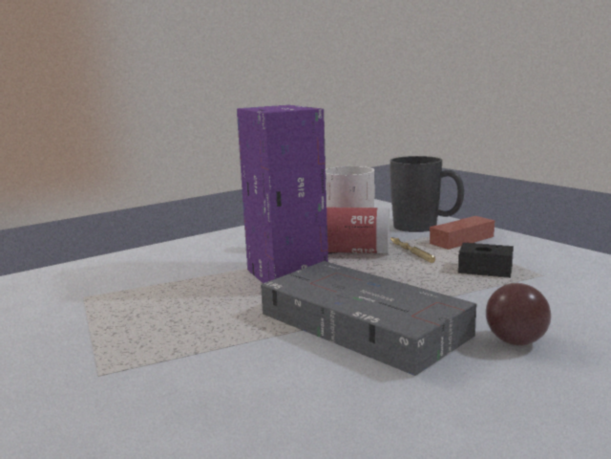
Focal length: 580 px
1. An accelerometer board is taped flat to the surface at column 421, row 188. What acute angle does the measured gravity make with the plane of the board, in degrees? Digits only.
3
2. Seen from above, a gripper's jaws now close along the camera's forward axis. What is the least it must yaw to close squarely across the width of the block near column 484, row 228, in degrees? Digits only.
33
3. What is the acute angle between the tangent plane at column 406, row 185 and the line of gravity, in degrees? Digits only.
2
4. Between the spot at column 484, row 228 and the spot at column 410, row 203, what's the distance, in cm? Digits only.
11.4
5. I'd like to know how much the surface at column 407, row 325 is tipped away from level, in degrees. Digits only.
0
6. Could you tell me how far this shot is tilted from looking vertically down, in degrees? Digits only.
74
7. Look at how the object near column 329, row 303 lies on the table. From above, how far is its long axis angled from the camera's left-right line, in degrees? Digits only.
45
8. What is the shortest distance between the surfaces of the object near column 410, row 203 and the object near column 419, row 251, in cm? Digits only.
5.7
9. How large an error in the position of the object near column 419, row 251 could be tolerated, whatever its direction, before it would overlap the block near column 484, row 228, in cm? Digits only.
3.7
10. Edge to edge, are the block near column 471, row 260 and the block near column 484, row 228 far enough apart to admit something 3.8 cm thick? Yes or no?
yes
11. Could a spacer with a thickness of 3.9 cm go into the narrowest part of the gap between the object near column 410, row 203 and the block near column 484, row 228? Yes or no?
no
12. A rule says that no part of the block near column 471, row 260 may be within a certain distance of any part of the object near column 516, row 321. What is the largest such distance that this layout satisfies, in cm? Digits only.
14.1
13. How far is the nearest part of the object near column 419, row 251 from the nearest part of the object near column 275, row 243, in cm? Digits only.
14.5
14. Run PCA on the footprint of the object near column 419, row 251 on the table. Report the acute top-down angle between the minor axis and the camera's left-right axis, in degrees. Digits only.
20
